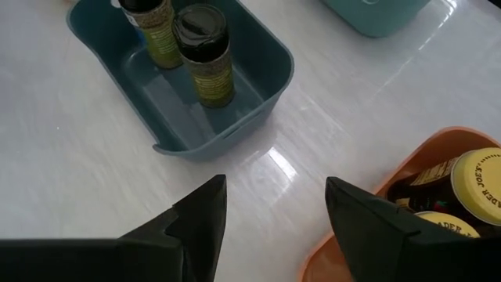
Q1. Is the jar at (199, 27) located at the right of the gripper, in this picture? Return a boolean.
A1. false

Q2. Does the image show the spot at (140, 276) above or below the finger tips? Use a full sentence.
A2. The spot at (140, 276) appears below the finger tips in the image.

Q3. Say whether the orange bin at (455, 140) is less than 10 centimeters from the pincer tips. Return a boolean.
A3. false

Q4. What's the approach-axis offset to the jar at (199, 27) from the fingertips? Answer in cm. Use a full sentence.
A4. Counting only the direction the gripper points, the jar at (199, 27) is ahead of the jaw tips by 12.9 centimeters.

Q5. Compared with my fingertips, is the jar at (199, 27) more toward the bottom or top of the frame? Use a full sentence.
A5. The jar at (199, 27) is nearer the top of the frame than the fingertips.

